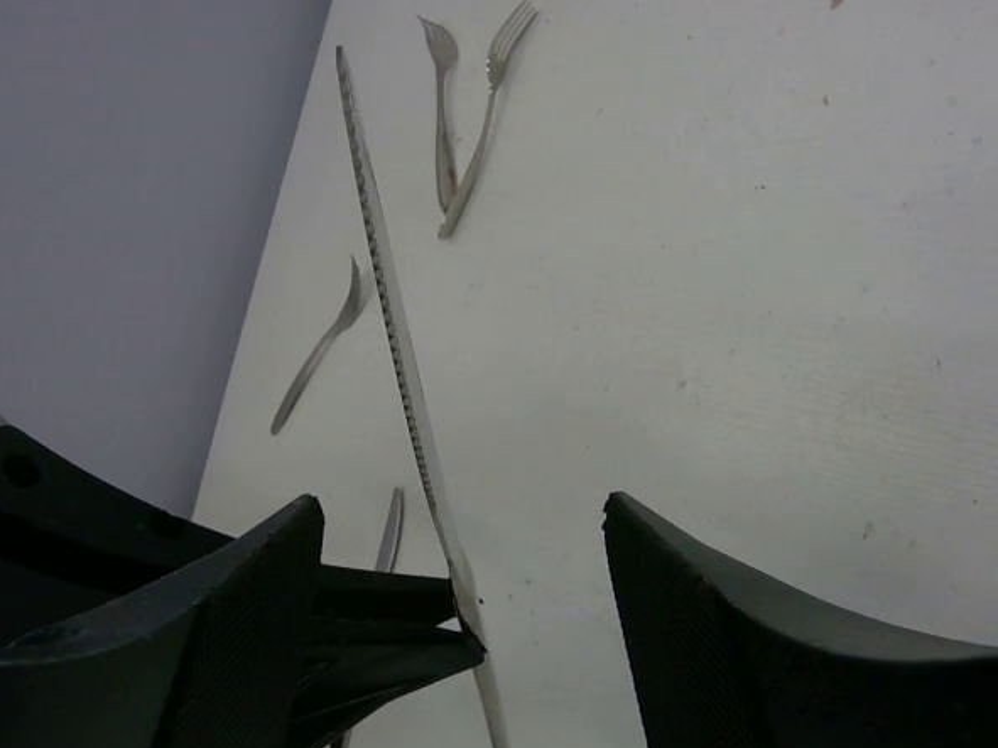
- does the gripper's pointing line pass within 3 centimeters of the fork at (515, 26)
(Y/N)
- N
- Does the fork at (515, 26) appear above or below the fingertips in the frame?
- above
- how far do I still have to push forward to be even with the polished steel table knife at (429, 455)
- 17.8 centimeters
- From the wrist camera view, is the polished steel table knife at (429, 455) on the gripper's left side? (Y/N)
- Y
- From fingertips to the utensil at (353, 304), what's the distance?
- 42.3 centimeters
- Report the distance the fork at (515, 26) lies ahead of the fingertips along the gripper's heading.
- 42.0 centimeters
